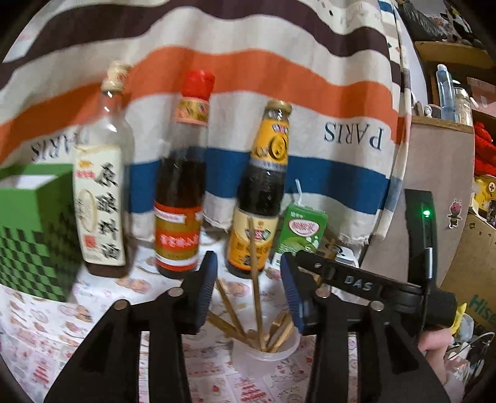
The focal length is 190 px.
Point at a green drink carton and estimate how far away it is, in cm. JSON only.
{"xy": [303, 225], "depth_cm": 28.4}
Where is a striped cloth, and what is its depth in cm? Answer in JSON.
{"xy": [331, 58], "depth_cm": 23.6}
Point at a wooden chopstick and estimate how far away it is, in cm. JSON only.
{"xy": [262, 344], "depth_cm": 19.3}
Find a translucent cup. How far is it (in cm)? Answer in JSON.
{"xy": [252, 363], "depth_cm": 19.8}
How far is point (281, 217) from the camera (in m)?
0.315
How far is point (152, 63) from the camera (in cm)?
15.5
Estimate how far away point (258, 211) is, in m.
0.235
